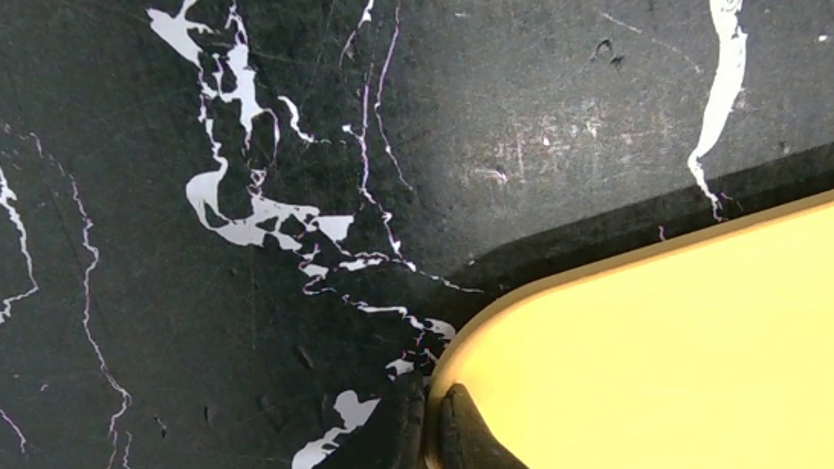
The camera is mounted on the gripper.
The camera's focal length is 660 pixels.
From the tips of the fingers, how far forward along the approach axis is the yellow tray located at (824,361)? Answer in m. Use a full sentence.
For the fingertips to be even with the yellow tray located at (824,361), the arm must advance 0.012 metres.

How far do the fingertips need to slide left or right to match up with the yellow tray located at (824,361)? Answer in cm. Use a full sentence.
Laterally, the yellow tray located at (824,361) lies away from the gripper tips by 9.6 centimetres right.

